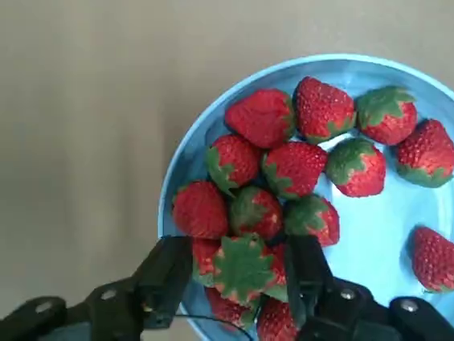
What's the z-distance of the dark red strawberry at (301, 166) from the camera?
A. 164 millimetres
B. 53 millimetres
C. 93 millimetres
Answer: A
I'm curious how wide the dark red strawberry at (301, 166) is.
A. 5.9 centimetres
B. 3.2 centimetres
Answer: B
